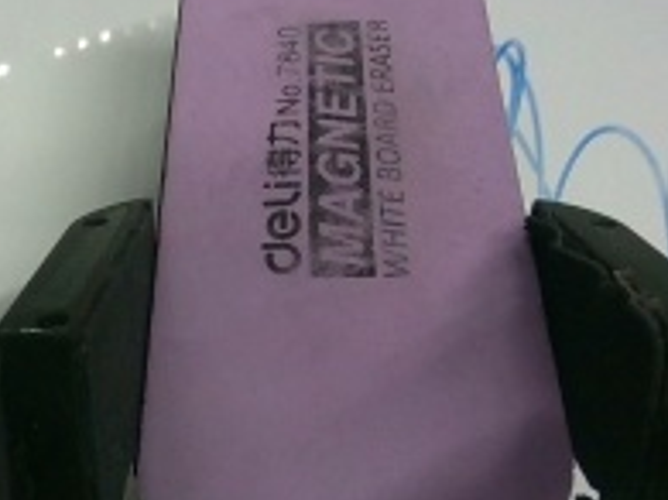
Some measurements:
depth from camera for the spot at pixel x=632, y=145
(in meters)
0.191 meters
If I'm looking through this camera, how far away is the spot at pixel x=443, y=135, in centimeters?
10.1 centimeters
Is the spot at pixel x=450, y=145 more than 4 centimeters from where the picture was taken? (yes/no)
yes
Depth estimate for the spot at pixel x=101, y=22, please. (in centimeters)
16.5 centimeters
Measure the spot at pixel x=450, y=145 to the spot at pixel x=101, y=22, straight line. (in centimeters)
10.1 centimeters
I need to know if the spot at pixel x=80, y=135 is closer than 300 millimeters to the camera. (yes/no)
yes
